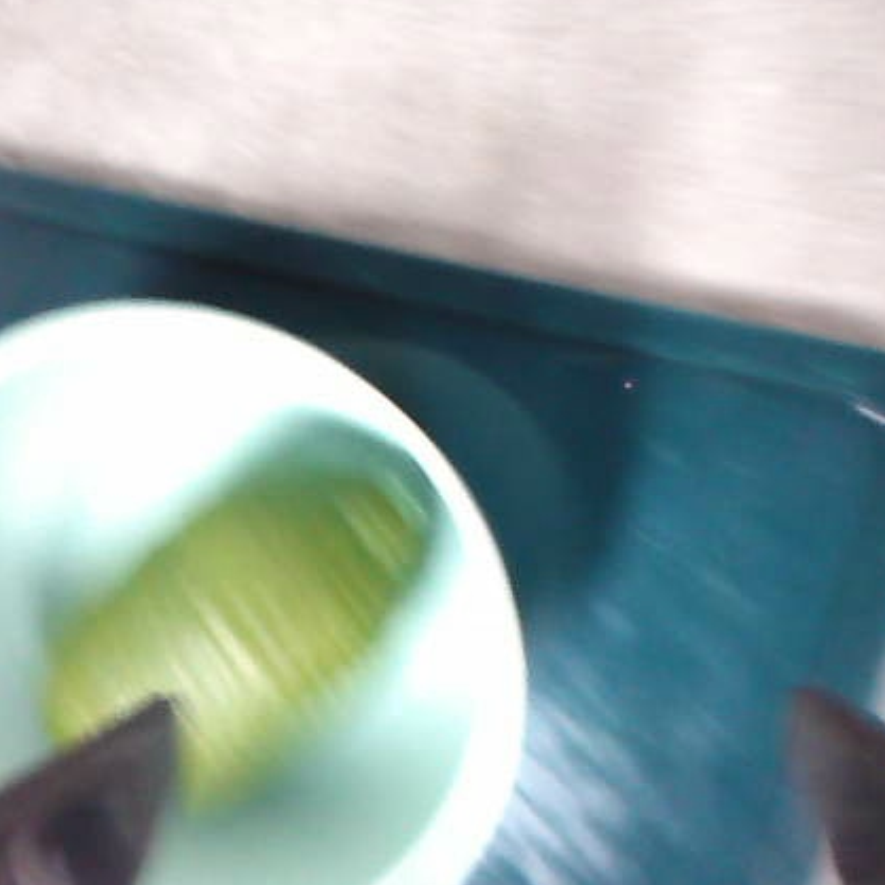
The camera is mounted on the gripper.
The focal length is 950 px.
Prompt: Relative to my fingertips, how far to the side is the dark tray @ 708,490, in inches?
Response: From here, 1.8 in right.

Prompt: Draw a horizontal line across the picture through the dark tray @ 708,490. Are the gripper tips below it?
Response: Yes.

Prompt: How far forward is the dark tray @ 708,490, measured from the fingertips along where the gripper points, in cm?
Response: Something like 8.1 cm.

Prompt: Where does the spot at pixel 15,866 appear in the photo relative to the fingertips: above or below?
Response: In the photo, the spot at pixel 15,866 is below the fingertips.

